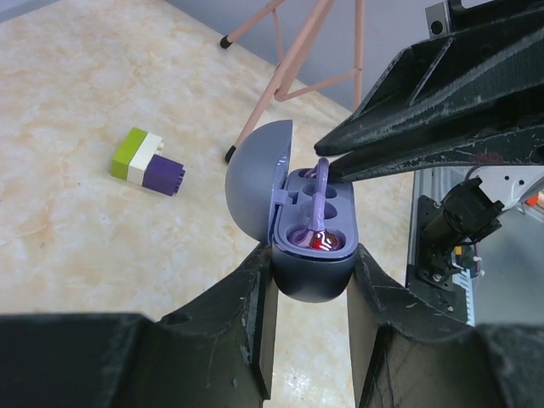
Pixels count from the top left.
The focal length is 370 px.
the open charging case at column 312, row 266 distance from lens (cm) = 11
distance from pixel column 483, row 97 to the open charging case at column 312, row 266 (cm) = 8
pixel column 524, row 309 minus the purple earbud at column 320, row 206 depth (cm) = 51
